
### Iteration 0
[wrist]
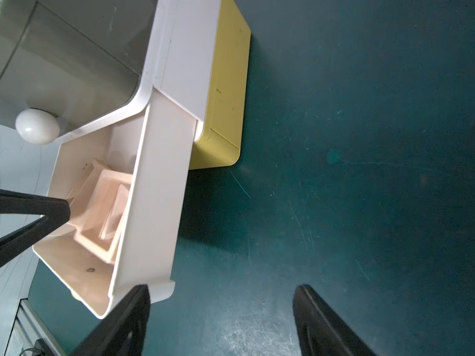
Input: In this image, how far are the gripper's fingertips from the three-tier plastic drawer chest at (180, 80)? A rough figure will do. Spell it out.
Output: sixteen centimetres

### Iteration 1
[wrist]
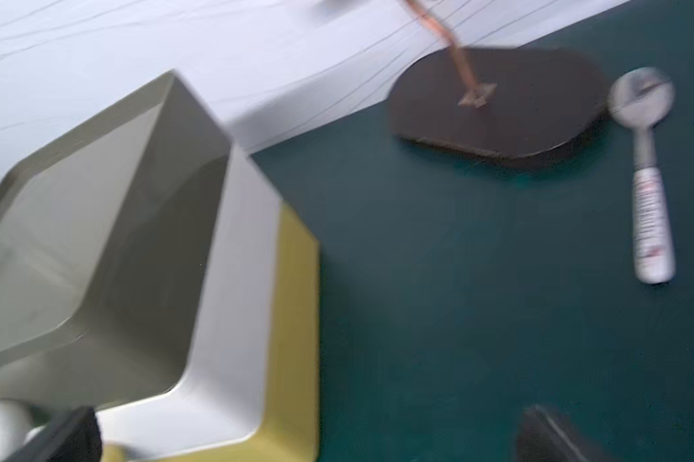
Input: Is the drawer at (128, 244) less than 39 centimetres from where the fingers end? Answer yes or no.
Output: yes

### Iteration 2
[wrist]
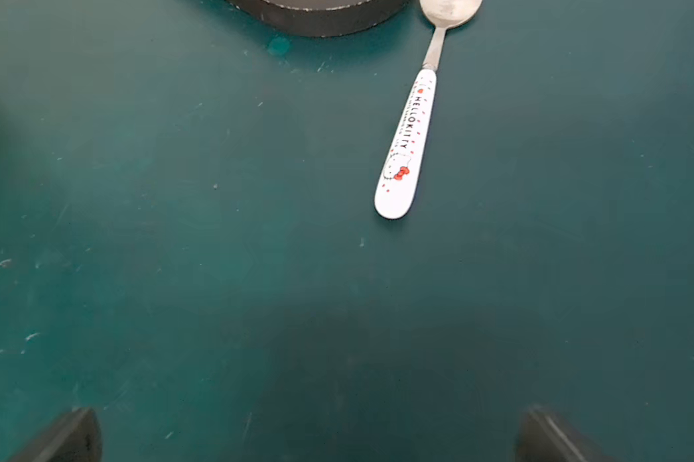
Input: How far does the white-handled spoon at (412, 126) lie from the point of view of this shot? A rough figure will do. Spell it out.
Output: twenty-one centimetres
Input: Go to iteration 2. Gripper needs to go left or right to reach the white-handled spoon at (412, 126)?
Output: right
